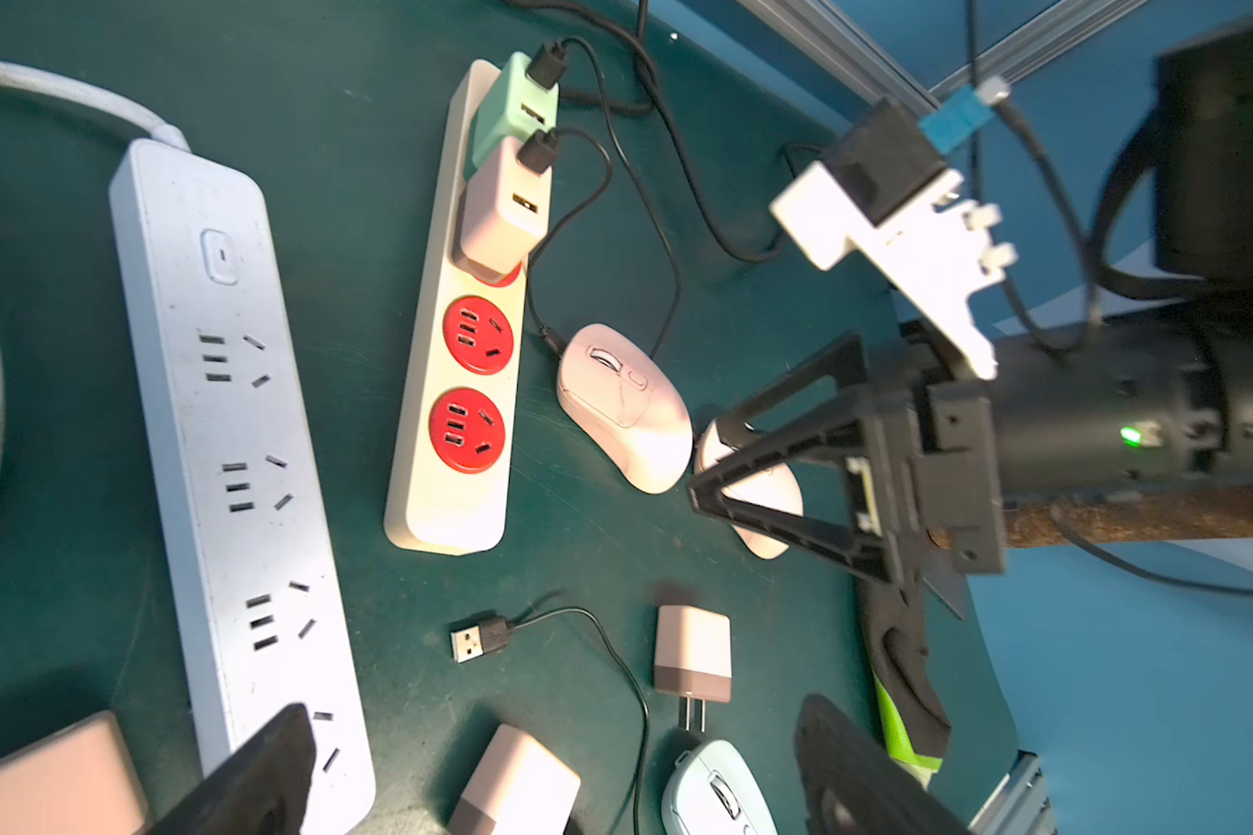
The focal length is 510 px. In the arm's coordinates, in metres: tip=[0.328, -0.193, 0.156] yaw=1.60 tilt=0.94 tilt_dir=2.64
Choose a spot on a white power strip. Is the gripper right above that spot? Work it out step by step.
White power strip: at (229, 437)
Where the gripper would land: (356, 645)
Offset right in the picture ≈ -0.056 m
Offset up in the picture ≈ 0.065 m
Picture right, in the arm's axes = (cos(yaw), sin(yaw)) = (cos(1.60), sin(1.60)) = (-0.029, 1.000)
Picture up, in the arm's axes = (-sin(yaw), cos(yaw)) = (-1.000, -0.029)
Move = offset right · picture right + offset up · picture up = -0.056 · (-0.029, 1.000) + 0.065 · (-1.000, -0.029) = (-0.063, -0.058) m
New position = tip + move = (0.328, -0.193) + (-0.063, -0.058) = (0.265, -0.251) m
Distance to move = √((-0.063)² + (-0.058)²) = 0.086 m
Lined up (within 0.02 m)? 0.086 ≥ 0.02, so no
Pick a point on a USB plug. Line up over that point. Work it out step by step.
USB plug: at (478, 637)
Where the gripper would land: (356, 645)
Offset right in the picture ≈ 0.053 m
Offset up in the picture ≈ 0.000 m
Picture right, in the arm's axes = (cos(yaw), sin(yaw)) = (cos(1.60), sin(1.60)) = (-0.029, 1.000)
Picture up, in the arm's axes = (-sin(yaw), cos(yaw)) = (-1.000, -0.029)
Move = offset right · picture right + offset up · picture up = 0.053 · (-0.029, 1.000) + 0.000 · (-1.000, -0.029) = (-0.002, 0.053) m
New position = tip + move = (0.328, -0.193) + (-0.002, 0.053) = (0.326, -0.140) m
Distance to move = √((-0.002)² + 0.053²) = 0.053 m
Already lined up (within 0.02 m)? 0.053 ≥ 0.02, so no
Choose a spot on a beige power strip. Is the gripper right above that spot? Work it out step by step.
Beige power strip: at (449, 509)
Where the gripper would land: (356, 645)
Offset right in the picture ≈ 0.024 m
Offset up in the picture ≈ 0.049 m
Picture right, in the arm's axes = (cos(yaw), sin(yaw)) = (cos(1.60), sin(1.60)) = (-0.029, 1.000)
Picture up, in the arm's axes = (-sin(yaw), cos(yaw)) = (-1.000, -0.029)
Move = offset right · picture right + offset up · picture up = 0.024 · (-0.029, 1.000) + 0.049 · (-1.000, -0.029) = (-0.050, 0.023) m
New position = tip + move = (0.328, -0.193) + (-0.050, 0.023) = (0.278, -0.170) m
Distance to move = √((-0.050)² + 0.023²) = 0.055 m
Lined up (within 0.02 m)? 0.055 ≥ 0.02, so no
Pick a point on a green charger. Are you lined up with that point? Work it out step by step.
Green charger: at (514, 111)
Where the gripper would land: (356, 645)
Offset right in the picture ≈ 0.022 m
Offset up in the picture ≈ 0.197 m
Picture right, in the arm's axes = (cos(yaw), sin(yaw)) = (cos(1.60), sin(1.60)) = (-0.029, 1.000)
Picture up, in the arm's axes = (-sin(yaw), cos(yaw)) = (-1.000, -0.029)
Move = offset right · picture right + offset up · picture up = 0.022 · (-0.029, 1.000) + 0.197 · (-1.000, -0.029) = (-0.198, 0.016) m
New position = tip + move = (0.328, -0.193) + (-0.198, 0.016) = (0.130, -0.177) m
Distance to move = √((-0.198)² + 0.016²) = 0.199 m
Lined up (within 0.02 m)? 0.199 ≥ 0.02, so no
